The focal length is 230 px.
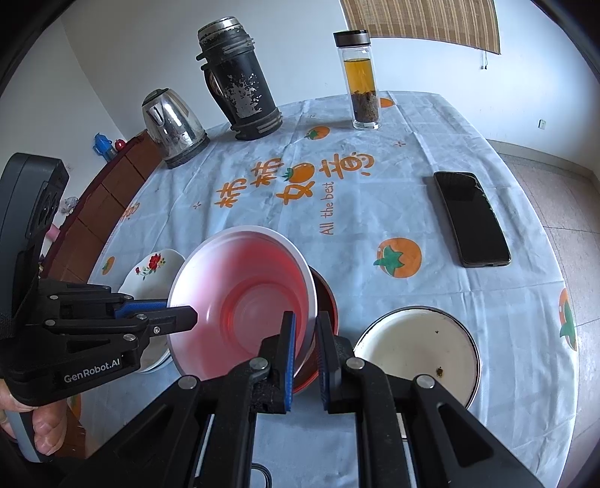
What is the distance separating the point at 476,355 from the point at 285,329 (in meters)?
0.150

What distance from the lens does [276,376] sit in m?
0.076

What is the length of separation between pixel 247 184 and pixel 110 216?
6.680ft

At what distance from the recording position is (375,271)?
24.3 cm

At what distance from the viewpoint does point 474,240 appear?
21.9 centimetres

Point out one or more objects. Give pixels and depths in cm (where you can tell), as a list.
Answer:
- worn black thermos jug (240, 83): 38.9 cm
- floral plate (150, 267): 29.8 cm
- black phone (473, 220): 23.4 cm
- steel kettle (173, 128): 50.8 cm
- glass tea bottle (362, 83)
- white plastic bowl (240, 300): 19.1 cm

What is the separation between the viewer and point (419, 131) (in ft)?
1.225

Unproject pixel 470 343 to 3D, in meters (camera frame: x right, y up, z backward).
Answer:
(0.131, -0.067, -0.136)

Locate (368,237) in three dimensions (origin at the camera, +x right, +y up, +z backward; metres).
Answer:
(0.079, 0.025, -0.270)

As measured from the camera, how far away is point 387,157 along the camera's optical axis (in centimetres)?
34.5

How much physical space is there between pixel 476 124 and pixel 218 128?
6.451 ft

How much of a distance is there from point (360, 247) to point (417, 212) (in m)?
0.097

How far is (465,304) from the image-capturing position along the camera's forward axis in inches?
7.60

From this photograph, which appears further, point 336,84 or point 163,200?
point 336,84

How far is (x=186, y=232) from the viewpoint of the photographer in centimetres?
37.5

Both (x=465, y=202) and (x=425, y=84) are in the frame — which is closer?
(x=465, y=202)

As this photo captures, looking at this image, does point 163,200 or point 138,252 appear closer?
point 138,252

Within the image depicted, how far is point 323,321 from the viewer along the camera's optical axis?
112 mm
